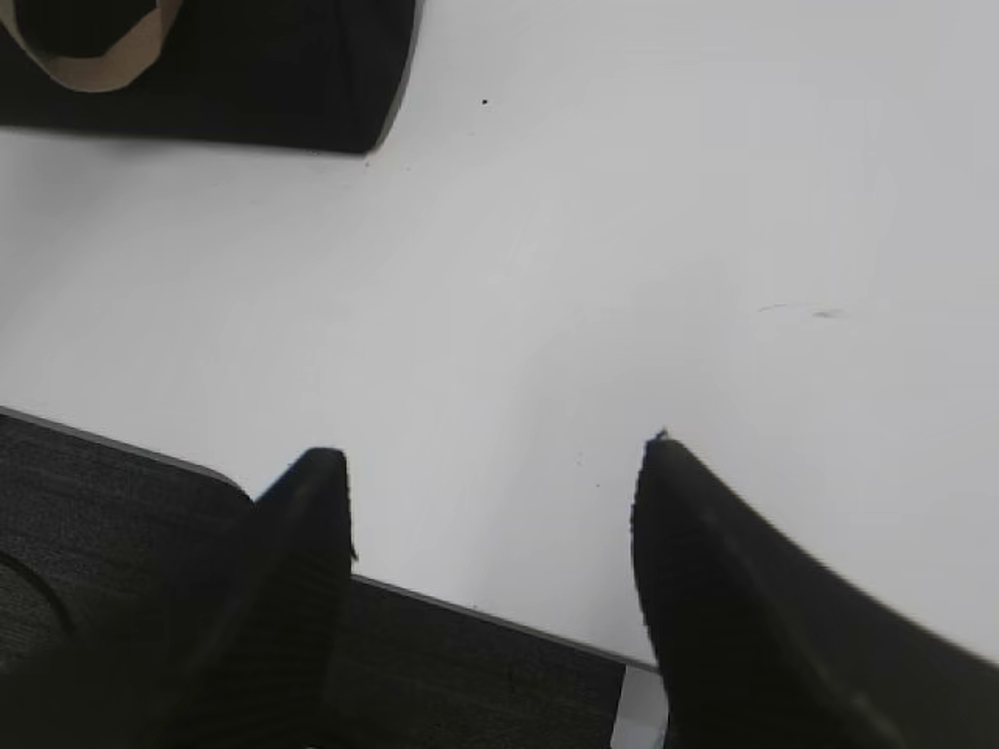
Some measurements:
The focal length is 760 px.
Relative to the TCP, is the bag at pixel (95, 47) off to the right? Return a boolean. False
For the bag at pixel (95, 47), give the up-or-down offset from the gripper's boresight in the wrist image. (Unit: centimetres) Up 5.0 cm
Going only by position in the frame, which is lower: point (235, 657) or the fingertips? Point (235, 657)
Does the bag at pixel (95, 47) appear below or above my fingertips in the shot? Above
